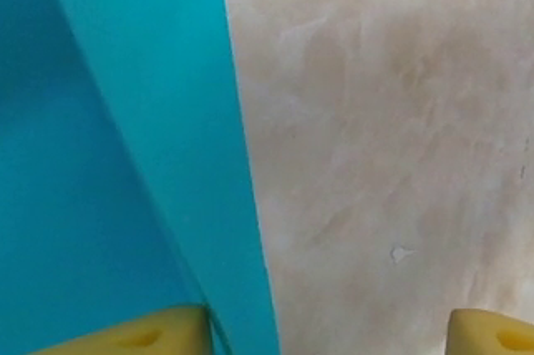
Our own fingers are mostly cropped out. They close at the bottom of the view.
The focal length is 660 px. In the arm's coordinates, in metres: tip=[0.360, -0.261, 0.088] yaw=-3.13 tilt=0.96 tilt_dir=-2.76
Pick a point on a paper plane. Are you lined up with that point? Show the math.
Paper plane: at (4, 196)
Where the gripper would land if lowered vertically: (60, 232)
Error right in the image ≈ -0.011 m
Error up in the image ≈ 0.010 m
Image right, in the arm's axes = (cos(yaw), sin(yaw)) = (cos(-3.13), sin(-3.13)) = (-1.000, -0.012)
Image up, in the arm's axes = (-sin(yaw), cos(yaw)) = (0.012, -1.000)
Move = error right × image right + error up × image up = -0.011 × (-1.000, -0.012) + 0.010 × (0.012, -1.000) = (0.011, -0.010) m
New position = tip + move = (0.360, -0.261) + (0.011, -0.010) = (0.371, -0.271) m
Length of the move = √(0.011² + (-0.010)²) = 0.015 m
Lined up (within 0.02 m)? 0.015 < 0.02, so yes
